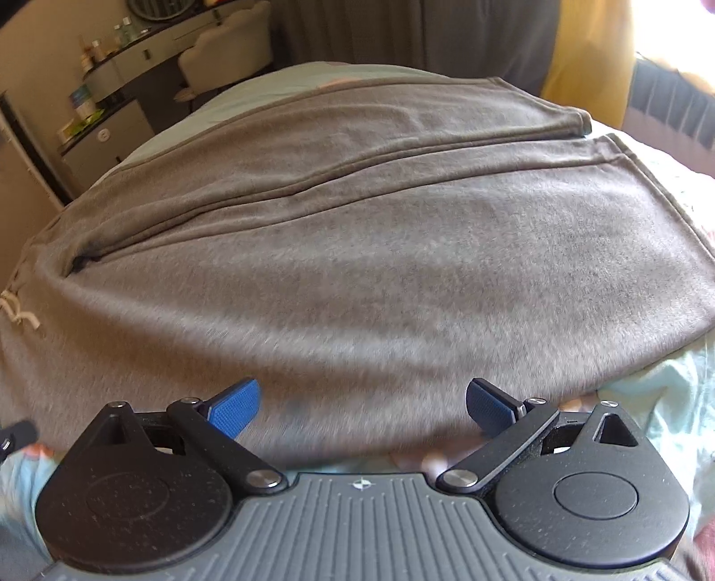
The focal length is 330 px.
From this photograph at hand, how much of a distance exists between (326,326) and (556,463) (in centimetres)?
16.4

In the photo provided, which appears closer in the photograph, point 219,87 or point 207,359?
point 207,359

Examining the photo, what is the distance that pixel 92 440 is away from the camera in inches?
2.42

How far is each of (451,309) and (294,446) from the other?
0.403ft

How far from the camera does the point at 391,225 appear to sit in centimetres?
24.5

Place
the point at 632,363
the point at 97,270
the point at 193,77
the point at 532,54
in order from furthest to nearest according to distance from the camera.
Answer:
the point at 193,77 > the point at 532,54 > the point at 97,270 > the point at 632,363

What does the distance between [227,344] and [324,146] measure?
0.222m

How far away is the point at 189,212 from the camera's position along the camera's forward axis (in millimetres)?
280

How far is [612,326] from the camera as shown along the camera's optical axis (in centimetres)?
17.7

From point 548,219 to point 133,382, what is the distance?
0.353m

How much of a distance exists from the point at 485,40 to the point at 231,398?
4.159 feet

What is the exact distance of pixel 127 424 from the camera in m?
0.070

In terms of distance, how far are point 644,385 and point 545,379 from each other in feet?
0.268

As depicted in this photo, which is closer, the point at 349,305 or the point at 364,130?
the point at 349,305

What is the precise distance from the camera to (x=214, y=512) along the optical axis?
0.148ft

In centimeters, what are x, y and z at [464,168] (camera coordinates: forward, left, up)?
(27.3, -9.3, 12.1)

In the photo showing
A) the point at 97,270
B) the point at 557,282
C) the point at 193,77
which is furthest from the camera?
the point at 193,77

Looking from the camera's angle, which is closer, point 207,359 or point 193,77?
point 207,359

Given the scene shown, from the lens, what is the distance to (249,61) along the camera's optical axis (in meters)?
1.129

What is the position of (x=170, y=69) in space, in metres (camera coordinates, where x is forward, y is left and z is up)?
(1.077, 0.878, 1.083)

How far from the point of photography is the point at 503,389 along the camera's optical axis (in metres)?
0.170

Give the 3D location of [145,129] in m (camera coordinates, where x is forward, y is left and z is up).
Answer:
(1.107, 0.950, 0.773)

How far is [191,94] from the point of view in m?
1.163
